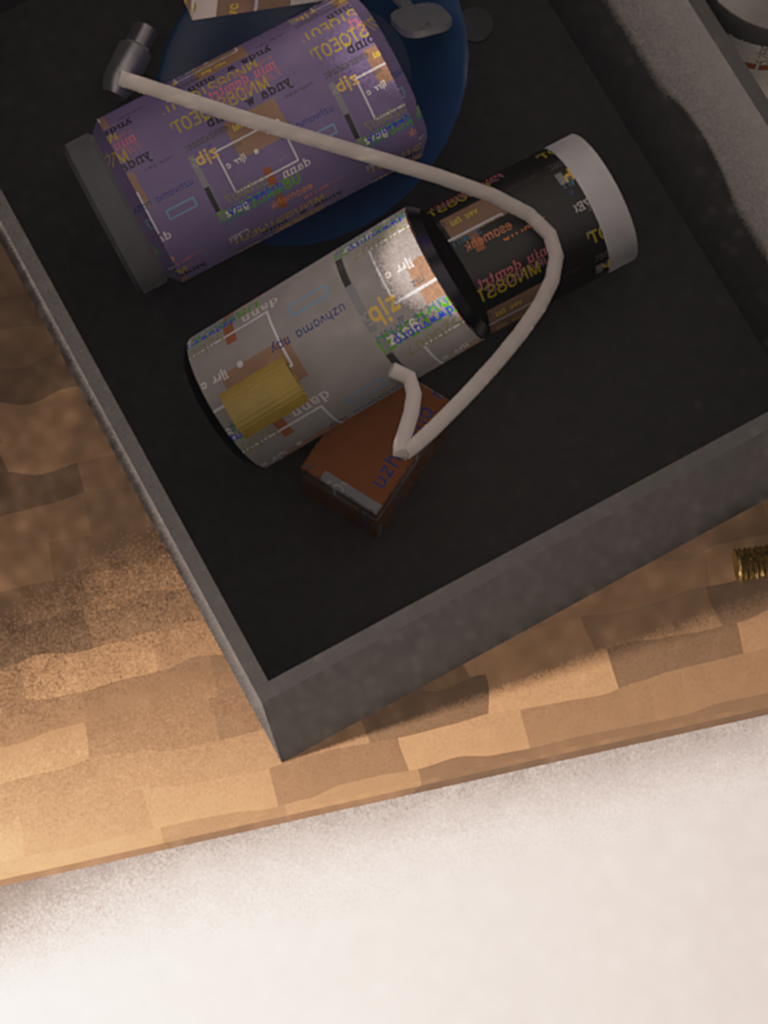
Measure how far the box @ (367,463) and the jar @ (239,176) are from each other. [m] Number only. 0.139
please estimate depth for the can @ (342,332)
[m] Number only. 0.975
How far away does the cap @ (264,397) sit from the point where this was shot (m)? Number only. 0.960
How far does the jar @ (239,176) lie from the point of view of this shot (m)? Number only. 1.006
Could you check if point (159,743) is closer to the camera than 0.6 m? no
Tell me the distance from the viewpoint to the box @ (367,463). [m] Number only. 1.032
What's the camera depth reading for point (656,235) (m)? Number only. 1.110
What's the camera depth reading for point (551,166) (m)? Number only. 1.052
